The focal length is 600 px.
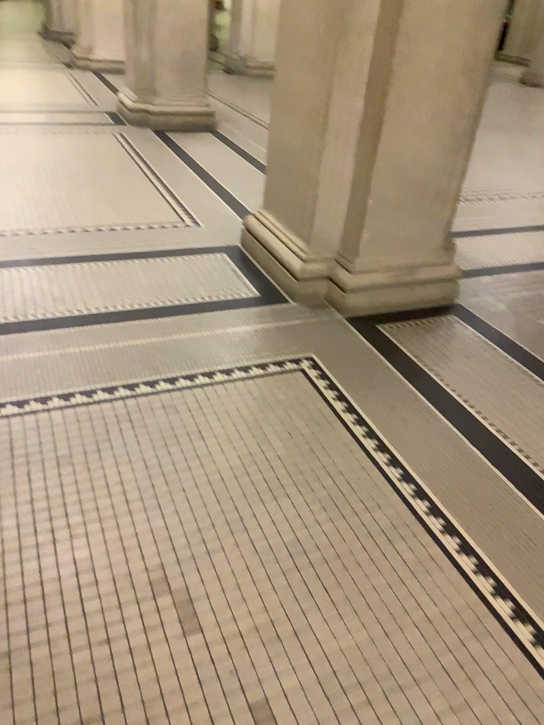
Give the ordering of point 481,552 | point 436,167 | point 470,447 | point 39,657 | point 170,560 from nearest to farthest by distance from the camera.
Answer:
point 39,657 < point 170,560 < point 481,552 < point 470,447 < point 436,167

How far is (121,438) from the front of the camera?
211 cm

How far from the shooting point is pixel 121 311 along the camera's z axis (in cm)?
290

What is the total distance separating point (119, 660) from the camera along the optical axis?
1.43m

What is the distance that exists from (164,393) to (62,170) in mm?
3092

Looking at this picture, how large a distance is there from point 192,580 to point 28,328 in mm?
1530

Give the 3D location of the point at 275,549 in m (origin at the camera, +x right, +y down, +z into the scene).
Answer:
(0.01, 0.57, 1.76)

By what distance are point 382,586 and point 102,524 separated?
0.83 m

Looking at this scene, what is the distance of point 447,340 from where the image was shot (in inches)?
117

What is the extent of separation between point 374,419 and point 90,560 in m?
1.18

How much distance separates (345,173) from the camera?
115 inches

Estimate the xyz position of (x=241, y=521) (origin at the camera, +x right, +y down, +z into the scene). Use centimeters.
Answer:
(-9, 51, 184)

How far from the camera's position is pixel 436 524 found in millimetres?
1895

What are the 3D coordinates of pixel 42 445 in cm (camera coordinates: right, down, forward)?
(-78, 31, 205)

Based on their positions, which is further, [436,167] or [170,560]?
[436,167]

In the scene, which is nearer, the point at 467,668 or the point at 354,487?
the point at 467,668

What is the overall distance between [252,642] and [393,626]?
38 cm

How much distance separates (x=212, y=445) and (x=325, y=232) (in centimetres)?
141

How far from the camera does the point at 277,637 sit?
152 centimetres

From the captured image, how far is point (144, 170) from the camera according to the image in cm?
491

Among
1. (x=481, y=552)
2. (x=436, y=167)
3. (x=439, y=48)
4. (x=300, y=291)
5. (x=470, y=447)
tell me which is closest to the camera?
(x=481, y=552)

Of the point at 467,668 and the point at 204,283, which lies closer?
the point at 467,668

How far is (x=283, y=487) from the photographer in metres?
1.98
